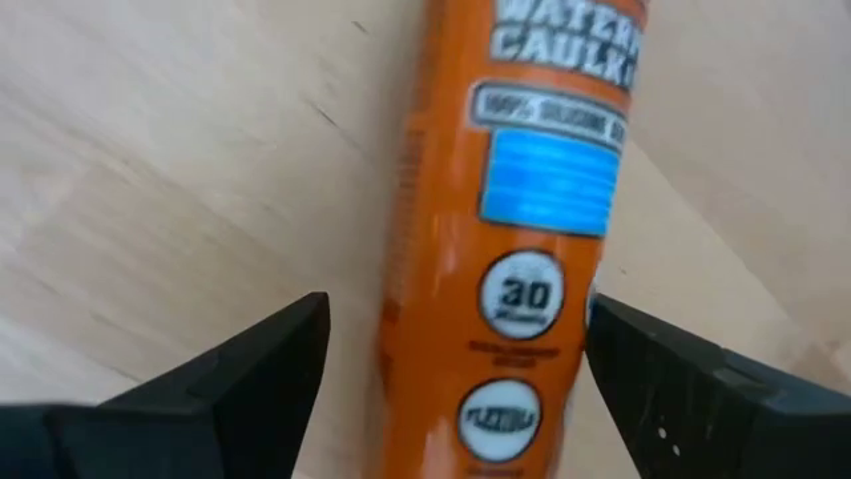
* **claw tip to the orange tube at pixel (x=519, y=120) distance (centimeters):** 5.2
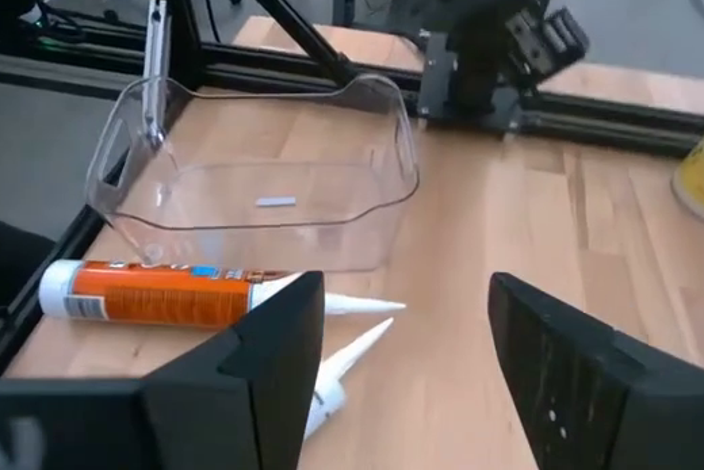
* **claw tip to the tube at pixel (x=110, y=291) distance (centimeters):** 30.6
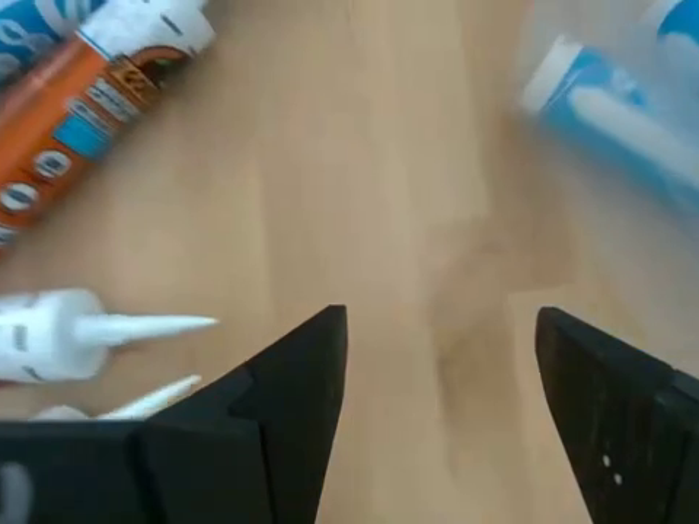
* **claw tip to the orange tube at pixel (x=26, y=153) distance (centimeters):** 27.4
